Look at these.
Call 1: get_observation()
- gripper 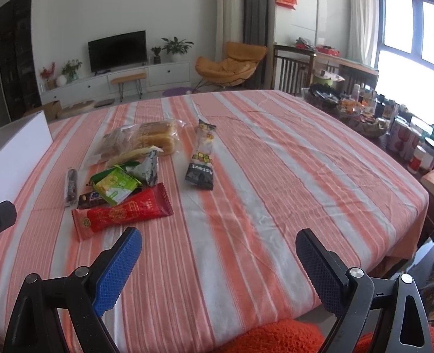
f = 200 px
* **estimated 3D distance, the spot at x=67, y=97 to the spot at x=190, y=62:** 76.4 in
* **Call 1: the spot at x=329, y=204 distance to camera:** 10.4 in
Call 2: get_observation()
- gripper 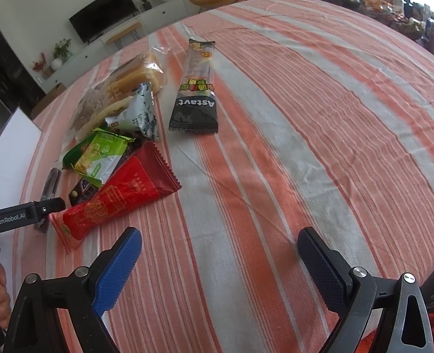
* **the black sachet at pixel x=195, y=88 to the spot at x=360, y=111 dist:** 6.6 in
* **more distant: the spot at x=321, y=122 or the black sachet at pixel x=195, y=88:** The black sachet at pixel x=195, y=88
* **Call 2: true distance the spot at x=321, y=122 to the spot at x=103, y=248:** 8.4 in
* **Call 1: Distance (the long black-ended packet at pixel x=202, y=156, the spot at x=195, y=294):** 8.7 in
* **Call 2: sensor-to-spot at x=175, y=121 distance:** 6.8 in
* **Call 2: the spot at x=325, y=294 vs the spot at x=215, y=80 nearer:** The spot at x=325, y=294
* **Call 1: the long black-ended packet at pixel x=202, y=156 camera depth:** 13.2 in
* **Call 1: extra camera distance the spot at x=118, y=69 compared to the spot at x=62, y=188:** 83.0 in
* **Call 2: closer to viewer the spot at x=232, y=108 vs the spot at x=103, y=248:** The spot at x=103, y=248
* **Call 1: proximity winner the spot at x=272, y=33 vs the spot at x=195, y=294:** The spot at x=195, y=294
